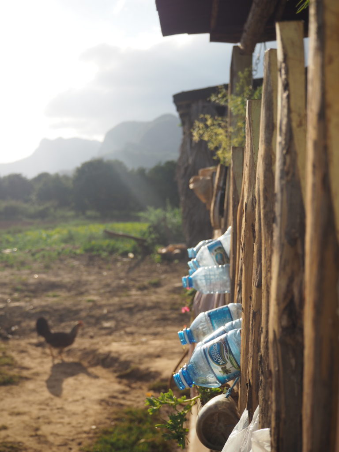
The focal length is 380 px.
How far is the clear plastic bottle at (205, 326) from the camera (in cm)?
238.3
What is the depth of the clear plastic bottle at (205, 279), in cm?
283.0
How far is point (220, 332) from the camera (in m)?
2.094
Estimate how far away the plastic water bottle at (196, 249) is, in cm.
320.3
